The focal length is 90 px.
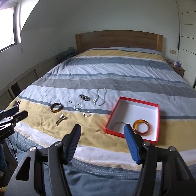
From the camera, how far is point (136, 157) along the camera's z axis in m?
0.06

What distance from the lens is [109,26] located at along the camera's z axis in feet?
4.77

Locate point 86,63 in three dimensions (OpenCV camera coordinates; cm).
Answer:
(-15.6, -44.0, 114.0)

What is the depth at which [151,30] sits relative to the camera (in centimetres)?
124.6

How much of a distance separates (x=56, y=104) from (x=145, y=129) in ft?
1.61

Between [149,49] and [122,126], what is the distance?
164.5 centimetres

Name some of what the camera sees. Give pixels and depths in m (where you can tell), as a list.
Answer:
- red box (158, 121): 0.315 m
- gold watch (60, 119): 0.424 m
- amber bangle (141, 126)
- dark brown bangle (57, 107)
- silver necklace (101, 96)

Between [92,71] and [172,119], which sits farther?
[92,71]

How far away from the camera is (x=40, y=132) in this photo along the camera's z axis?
36.2cm

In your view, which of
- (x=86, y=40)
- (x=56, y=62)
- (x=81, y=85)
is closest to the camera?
(x=81, y=85)

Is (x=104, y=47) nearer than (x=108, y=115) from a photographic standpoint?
No

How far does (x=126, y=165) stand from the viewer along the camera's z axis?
0.749 ft

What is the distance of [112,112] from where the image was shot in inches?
16.74

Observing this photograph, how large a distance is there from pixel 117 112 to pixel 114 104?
0.172ft

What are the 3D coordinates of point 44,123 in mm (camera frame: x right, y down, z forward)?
(-283, 128, 412)

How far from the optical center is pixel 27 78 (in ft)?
4.05

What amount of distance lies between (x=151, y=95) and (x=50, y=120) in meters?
0.59

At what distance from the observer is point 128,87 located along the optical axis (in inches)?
22.98
